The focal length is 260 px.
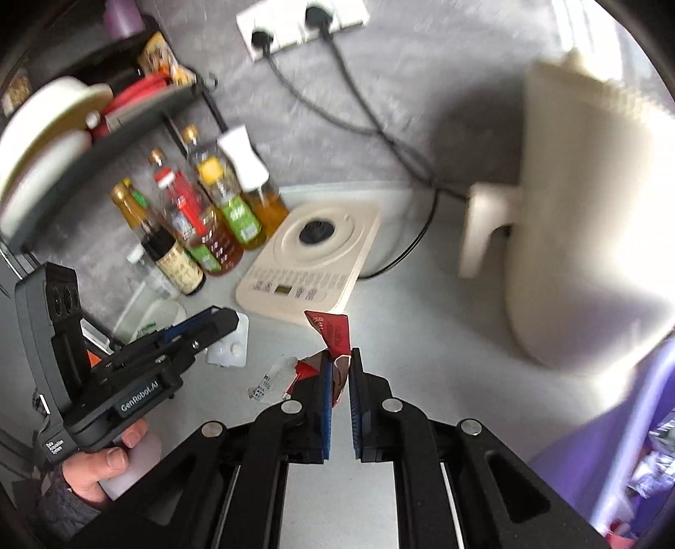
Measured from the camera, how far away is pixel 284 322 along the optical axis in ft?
1.090

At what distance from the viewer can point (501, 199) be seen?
17.9 cm

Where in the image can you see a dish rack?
(133,126)

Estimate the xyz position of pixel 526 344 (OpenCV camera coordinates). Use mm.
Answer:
(185, 55, 201)

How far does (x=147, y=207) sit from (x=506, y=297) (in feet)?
1.736

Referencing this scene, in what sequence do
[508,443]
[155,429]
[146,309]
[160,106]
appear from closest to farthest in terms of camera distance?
[508,443] < [160,106] < [155,429] < [146,309]

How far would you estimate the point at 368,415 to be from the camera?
0.072 meters

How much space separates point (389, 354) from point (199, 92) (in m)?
0.484

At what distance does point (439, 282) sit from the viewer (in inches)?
11.81

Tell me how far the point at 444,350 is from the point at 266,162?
16.44 inches

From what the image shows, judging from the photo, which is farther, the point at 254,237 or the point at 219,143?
the point at 254,237

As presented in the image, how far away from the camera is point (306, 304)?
30.5cm

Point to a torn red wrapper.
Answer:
(335, 333)

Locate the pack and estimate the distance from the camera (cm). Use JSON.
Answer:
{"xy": [230, 350], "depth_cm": 16.2}

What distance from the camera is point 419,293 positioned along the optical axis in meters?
0.299

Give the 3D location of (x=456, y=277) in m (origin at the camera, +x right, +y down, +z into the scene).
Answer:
(0.146, -0.015, 0.296)

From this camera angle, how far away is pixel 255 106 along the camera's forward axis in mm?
326

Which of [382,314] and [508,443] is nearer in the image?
[508,443]

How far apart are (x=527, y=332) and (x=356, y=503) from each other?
224 mm

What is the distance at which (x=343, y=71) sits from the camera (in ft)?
0.804
